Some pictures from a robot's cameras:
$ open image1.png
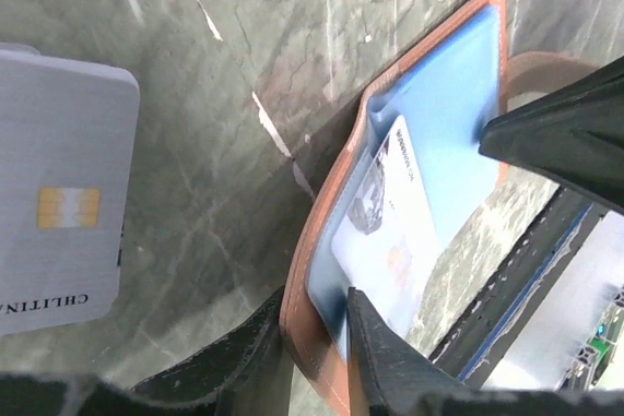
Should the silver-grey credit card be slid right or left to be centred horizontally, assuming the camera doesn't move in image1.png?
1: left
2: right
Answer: 2
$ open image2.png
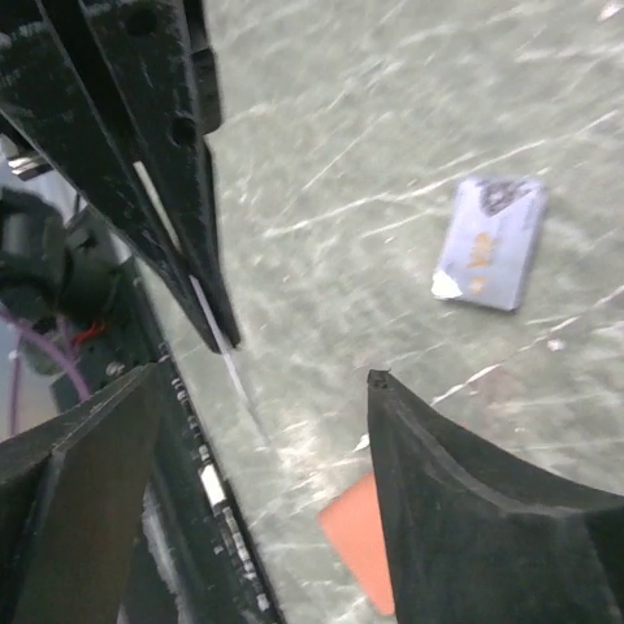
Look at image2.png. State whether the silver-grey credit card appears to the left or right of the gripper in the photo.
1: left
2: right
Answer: 2
